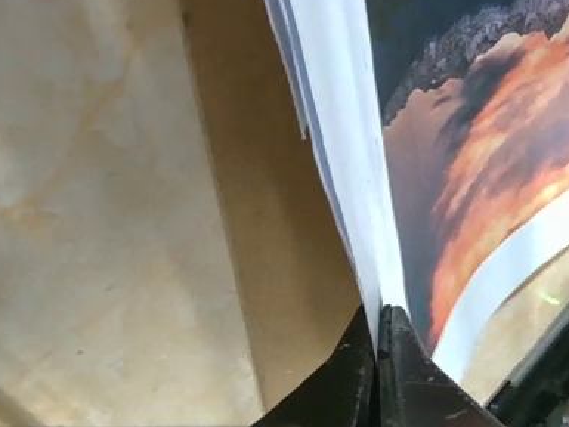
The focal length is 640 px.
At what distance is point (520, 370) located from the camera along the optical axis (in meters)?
0.355

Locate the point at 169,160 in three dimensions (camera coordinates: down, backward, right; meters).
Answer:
(-0.012, -0.156, -0.026)

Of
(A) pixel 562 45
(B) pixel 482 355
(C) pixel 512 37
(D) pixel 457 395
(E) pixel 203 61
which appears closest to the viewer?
(D) pixel 457 395

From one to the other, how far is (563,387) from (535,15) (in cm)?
25.5

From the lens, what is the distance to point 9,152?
13.3 cm

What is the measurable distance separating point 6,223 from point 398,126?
0.379 ft

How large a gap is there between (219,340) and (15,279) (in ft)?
0.208

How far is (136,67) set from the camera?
143 millimetres

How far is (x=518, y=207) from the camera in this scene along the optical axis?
278mm

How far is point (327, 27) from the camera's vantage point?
0.532ft

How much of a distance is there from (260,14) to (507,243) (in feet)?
0.580

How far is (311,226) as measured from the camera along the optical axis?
19.6 cm

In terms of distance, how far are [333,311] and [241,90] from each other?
9.0 cm

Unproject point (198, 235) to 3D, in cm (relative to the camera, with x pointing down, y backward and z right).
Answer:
(0.6, -17.0, -2.1)

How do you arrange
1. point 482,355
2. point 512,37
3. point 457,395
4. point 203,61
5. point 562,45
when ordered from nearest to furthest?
point 457,395 < point 203,61 < point 512,37 < point 562,45 < point 482,355

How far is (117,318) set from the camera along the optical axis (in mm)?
164

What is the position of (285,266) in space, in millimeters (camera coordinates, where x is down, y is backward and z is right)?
(16, -195, 1)

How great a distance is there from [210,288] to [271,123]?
4.8 cm

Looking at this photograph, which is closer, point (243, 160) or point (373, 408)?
point (373, 408)

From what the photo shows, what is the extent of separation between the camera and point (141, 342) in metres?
0.171

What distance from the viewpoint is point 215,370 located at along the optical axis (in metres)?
0.192

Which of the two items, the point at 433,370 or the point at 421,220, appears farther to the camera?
the point at 421,220

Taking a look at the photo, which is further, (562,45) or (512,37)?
(562,45)
